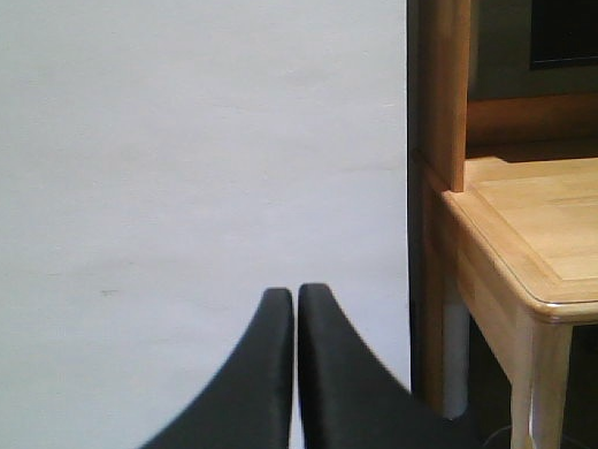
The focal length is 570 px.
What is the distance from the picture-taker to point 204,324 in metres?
0.907

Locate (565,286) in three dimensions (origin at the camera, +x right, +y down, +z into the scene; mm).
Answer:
(262, 60, 576)

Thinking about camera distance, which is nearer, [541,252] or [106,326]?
[541,252]

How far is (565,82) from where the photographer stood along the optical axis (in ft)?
3.319

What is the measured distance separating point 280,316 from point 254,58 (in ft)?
2.242

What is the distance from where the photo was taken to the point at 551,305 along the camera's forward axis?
0.552 metres

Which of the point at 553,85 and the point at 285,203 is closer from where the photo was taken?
the point at 285,203

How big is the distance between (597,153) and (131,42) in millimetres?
739

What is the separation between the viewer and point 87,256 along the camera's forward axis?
85.5 cm

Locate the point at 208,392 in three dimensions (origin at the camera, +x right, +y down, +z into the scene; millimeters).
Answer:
(-12, 23, 80)

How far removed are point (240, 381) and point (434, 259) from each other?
0.879 metres

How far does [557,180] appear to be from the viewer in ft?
2.753

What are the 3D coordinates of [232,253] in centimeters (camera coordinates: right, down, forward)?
(-9.8, 4.4, 85.7)

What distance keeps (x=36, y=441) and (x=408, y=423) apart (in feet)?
3.561

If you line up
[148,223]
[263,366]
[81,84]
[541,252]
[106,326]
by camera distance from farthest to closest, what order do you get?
[106,326] > [148,223] > [81,84] > [541,252] > [263,366]

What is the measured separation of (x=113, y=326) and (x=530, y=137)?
2.552ft

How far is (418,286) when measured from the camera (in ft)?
3.301

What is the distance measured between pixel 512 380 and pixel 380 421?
0.619 metres

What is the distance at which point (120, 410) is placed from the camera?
3.190 feet

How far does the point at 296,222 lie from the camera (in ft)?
2.753

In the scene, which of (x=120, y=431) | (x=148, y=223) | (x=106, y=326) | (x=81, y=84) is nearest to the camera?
(x=81, y=84)

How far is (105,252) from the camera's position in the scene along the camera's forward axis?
0.853 m

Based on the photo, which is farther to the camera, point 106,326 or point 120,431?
point 120,431
